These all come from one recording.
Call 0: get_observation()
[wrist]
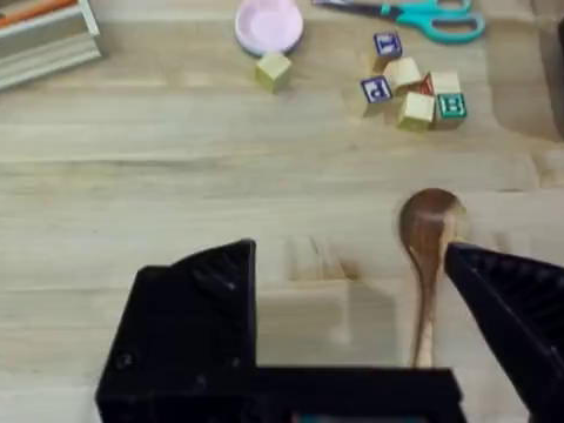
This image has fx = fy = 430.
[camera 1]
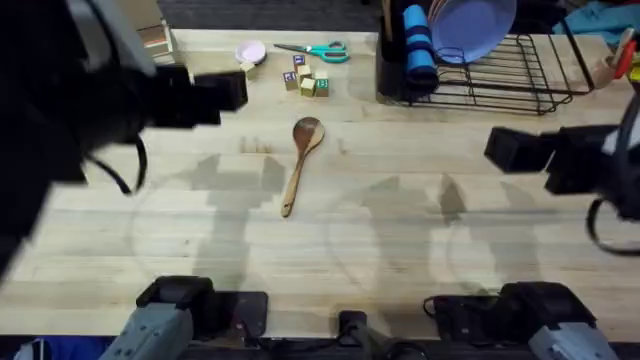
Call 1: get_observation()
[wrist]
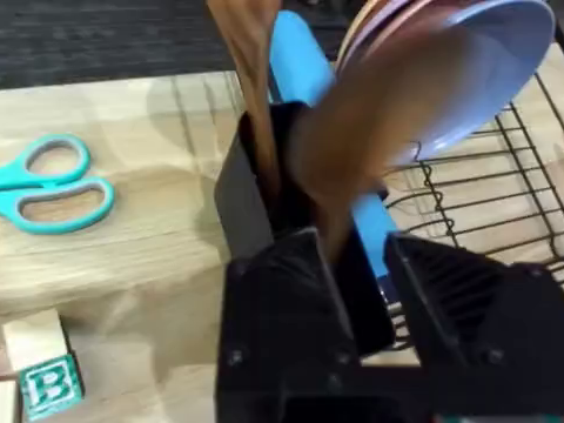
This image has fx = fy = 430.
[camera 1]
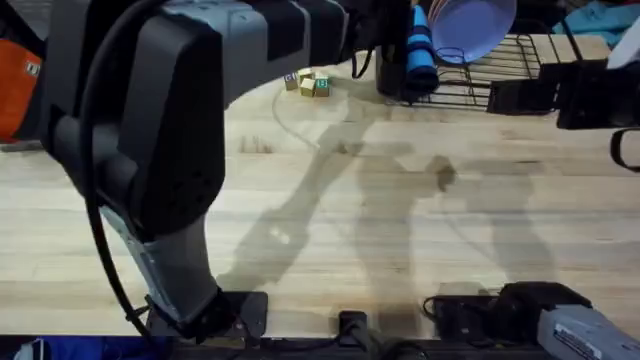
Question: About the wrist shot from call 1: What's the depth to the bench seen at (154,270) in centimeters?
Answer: 33.2 centimeters

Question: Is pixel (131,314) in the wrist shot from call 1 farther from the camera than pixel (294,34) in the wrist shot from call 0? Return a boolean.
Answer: false

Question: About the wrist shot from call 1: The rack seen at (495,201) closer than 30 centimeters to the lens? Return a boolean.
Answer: false

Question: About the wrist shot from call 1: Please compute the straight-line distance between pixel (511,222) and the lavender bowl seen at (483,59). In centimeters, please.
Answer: 21.7 centimeters

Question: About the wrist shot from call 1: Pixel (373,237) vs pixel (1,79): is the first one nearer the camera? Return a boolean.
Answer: true

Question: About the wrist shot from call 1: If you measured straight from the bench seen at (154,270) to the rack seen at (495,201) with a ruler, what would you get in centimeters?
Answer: 41.1 centimeters

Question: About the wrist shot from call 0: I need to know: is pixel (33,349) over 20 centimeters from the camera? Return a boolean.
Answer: true

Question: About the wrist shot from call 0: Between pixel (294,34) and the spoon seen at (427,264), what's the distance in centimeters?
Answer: 30.5 centimeters

